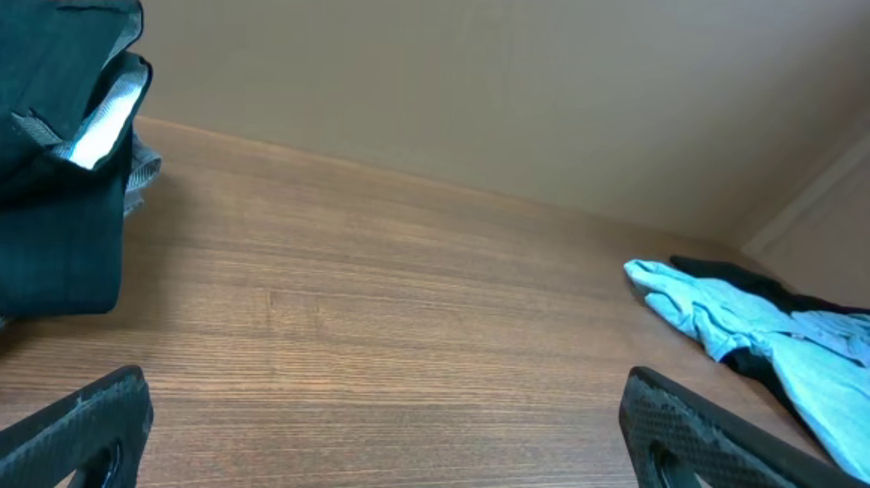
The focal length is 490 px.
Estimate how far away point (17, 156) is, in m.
0.22
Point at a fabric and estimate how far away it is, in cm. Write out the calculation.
Pixel: (752, 283)
Endpoints: (670, 258), (837, 313)
Span in pixels = sqrt((837 - 670)^2 + (313 - 258)^2) = 176 px
Real span: about 28.6 cm
Distance = focal length * real span / span in pixels = 490 * 28.6 / 176 = 79.6 cm
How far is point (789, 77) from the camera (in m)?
0.74
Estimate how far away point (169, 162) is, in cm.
48.4
